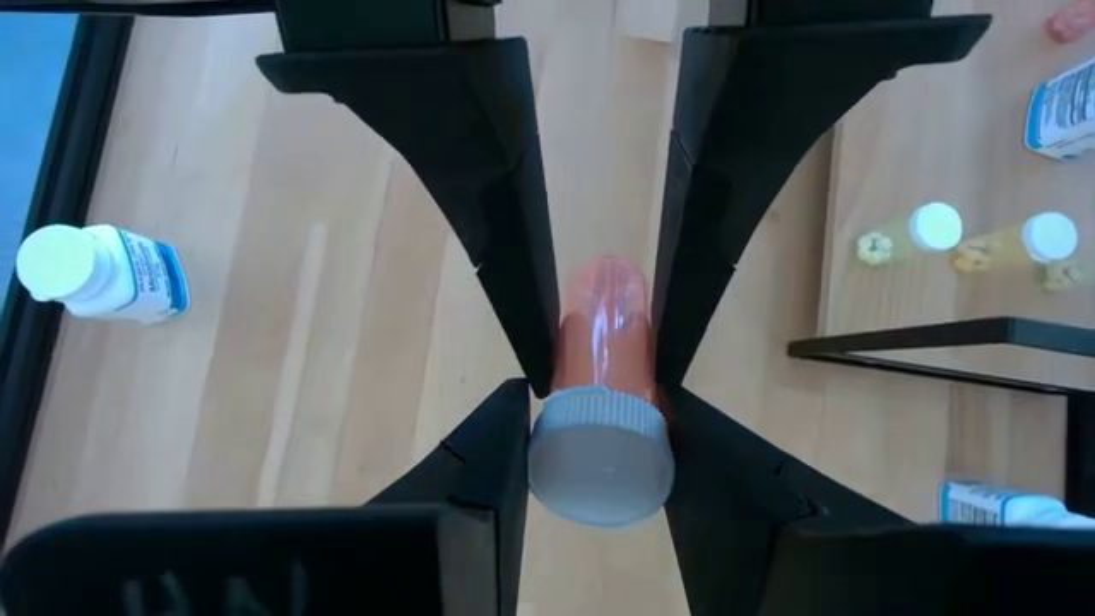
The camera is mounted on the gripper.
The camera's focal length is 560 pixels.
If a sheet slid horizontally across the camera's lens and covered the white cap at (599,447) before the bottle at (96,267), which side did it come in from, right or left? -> Right
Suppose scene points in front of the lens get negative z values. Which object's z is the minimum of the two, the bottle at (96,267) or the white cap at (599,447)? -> The bottle
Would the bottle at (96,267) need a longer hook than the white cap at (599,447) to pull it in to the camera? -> Yes
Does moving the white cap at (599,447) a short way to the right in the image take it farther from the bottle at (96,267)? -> Yes
